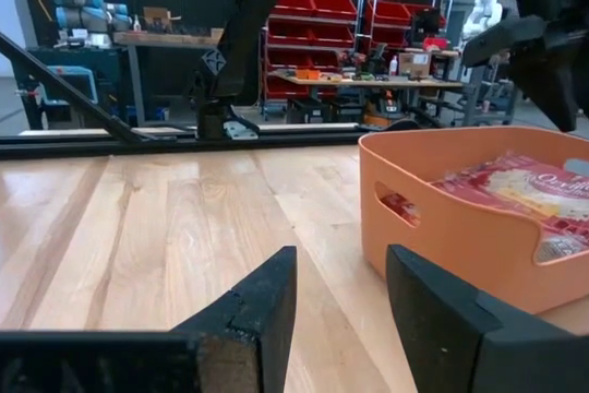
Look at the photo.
**Question:** Figure out the distance from the fingertips to the basket at column 479, row 251. Tell me briefly.
**Answer:** Roughly 5.7 inches.

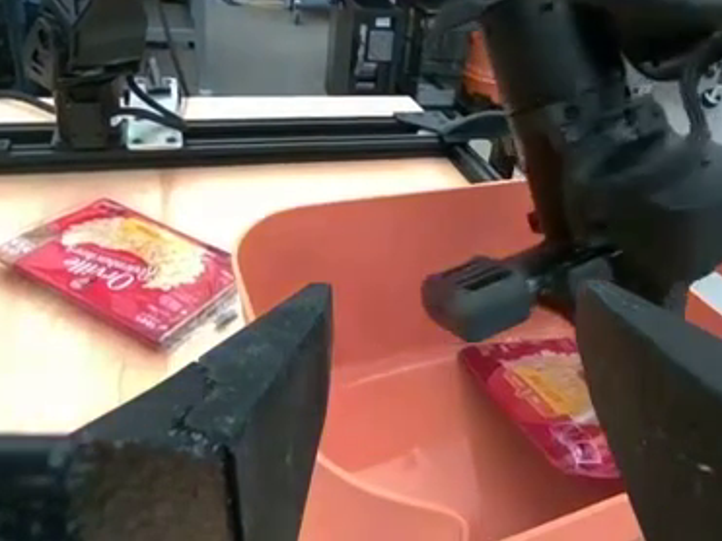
**Question:** Figure out the distance from the fingertips to the bag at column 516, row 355. Tell me briefly.
**Answer:** Roughly 11.9 inches.

